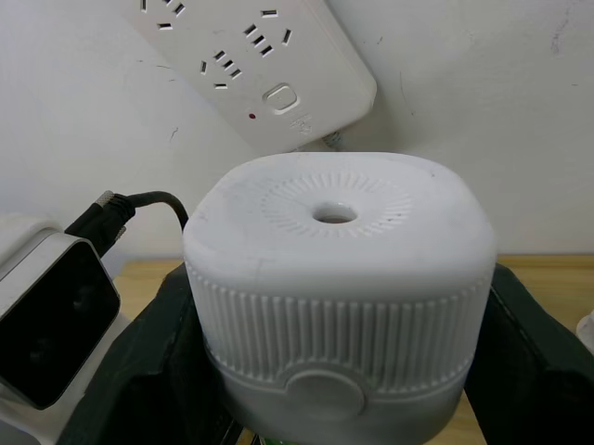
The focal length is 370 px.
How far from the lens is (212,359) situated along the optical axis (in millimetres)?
68

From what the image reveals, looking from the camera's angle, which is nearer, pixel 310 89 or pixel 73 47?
pixel 310 89

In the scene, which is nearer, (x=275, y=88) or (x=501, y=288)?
(x=501, y=288)

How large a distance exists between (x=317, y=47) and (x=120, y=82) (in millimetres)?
187

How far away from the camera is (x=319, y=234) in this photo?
62 mm

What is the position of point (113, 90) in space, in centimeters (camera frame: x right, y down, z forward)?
(-15.0, -11.1, 29.4)

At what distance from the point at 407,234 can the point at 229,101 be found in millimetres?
175

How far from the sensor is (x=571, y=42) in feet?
0.564

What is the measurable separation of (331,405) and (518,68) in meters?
0.202

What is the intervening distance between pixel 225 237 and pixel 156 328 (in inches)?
0.78

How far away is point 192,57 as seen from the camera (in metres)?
0.193

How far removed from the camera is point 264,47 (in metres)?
0.180

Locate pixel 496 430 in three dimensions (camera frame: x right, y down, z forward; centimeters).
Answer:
(3.7, 3.8, 6.6)

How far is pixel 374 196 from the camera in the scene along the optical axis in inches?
2.90

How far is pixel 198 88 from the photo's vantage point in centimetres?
20.7

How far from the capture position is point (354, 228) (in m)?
0.064

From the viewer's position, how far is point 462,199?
0.068 m

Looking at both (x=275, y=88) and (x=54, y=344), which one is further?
(x=275, y=88)

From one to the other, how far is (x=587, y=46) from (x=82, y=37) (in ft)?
1.035

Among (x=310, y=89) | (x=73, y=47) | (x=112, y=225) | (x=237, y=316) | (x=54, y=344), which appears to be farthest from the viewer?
(x=73, y=47)

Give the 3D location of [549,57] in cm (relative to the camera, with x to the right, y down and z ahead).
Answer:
(12.8, -8.5, 17.9)

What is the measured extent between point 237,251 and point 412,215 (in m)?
0.032

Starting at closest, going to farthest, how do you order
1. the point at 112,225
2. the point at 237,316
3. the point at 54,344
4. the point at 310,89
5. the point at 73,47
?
the point at 237,316 → the point at 54,344 → the point at 112,225 → the point at 310,89 → the point at 73,47
